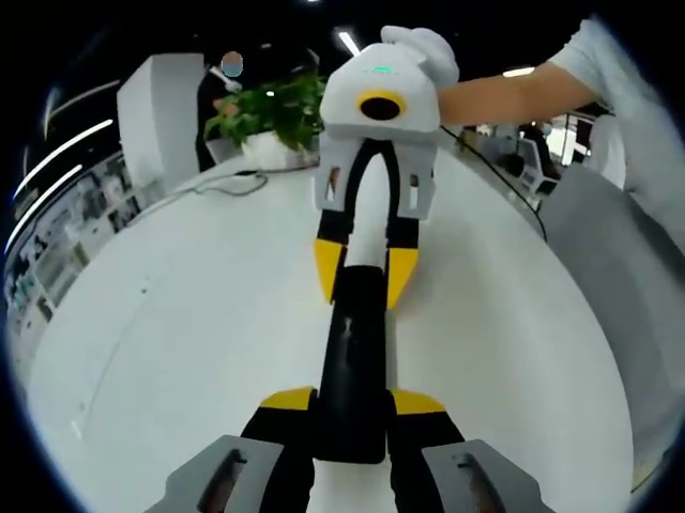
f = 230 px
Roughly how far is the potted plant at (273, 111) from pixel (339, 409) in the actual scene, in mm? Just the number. 594
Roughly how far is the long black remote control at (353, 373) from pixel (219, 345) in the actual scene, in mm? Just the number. 128
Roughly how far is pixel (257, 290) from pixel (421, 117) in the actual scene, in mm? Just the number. 207
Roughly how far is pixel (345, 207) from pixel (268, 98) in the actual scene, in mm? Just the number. 517
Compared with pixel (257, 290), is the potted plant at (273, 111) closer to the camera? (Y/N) N.
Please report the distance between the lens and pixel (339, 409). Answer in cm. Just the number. 9.7
